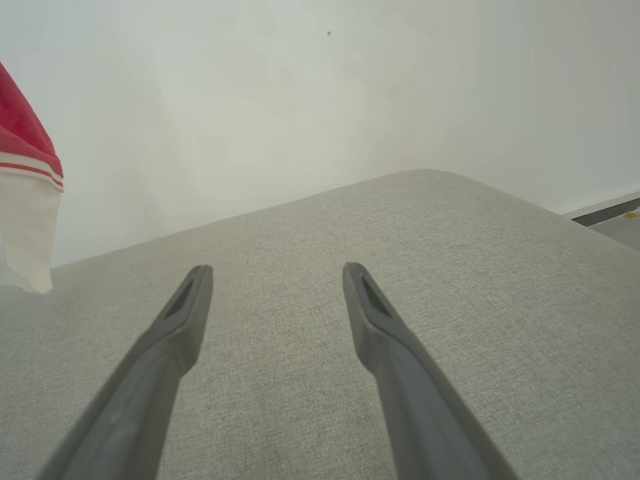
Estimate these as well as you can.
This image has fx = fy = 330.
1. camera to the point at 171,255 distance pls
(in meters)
Approximately 0.366 meters.
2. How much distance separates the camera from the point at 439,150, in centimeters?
It's about 68.0 centimeters away.
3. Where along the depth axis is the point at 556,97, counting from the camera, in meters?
I'd say 0.693 meters.
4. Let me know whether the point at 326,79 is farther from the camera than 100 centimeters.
No
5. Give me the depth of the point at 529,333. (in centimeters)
It's 21.1 centimeters away.
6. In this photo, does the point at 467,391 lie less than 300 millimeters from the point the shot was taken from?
Yes
